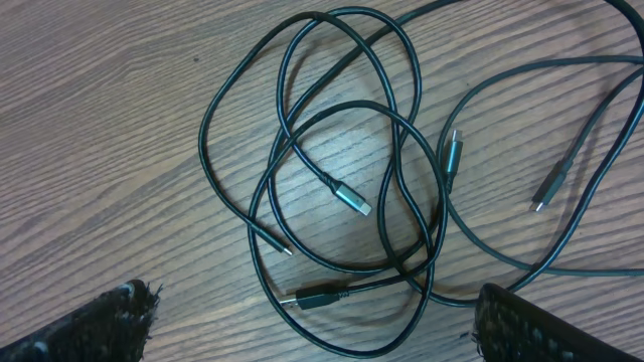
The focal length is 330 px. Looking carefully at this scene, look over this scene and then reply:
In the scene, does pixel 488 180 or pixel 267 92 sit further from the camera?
pixel 267 92

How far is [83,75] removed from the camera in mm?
268

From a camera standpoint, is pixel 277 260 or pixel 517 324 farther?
pixel 277 260

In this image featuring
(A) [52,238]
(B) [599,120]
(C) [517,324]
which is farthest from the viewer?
(A) [52,238]

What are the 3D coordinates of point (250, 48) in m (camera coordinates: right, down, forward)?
(-0.054, -0.101, 0.253)

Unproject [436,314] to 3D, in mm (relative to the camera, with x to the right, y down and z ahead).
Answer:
(82, 94, 227)

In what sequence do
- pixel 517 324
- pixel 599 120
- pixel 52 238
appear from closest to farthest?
pixel 517 324 < pixel 599 120 < pixel 52 238

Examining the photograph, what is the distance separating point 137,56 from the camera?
0.263 m

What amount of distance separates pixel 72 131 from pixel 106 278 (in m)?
0.123

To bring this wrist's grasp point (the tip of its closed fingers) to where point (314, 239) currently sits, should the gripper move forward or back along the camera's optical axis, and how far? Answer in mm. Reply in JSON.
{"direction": "forward", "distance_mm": 145}

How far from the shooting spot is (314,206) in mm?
241

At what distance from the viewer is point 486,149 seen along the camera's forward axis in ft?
0.749

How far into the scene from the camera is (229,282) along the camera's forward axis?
0.245m

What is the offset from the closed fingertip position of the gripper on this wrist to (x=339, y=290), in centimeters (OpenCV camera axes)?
(1.5, 4.4, 13.6)

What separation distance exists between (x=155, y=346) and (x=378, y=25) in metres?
0.297

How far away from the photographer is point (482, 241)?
22.6 cm

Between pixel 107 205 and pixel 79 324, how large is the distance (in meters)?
0.229

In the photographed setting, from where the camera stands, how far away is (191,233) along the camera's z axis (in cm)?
25.1

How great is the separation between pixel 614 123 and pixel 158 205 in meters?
0.333

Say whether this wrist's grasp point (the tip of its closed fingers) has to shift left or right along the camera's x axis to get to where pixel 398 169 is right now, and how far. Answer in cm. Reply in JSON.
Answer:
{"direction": "right", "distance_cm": 5.6}

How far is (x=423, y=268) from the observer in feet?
0.709

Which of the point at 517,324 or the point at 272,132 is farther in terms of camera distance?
the point at 272,132

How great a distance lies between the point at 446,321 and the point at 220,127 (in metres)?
0.217

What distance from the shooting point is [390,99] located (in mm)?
223

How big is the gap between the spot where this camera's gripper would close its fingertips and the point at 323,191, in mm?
148

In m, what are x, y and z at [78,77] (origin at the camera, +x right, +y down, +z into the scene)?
(-0.200, -0.084, 0.269)

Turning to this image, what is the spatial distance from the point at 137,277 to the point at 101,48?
0.621 ft
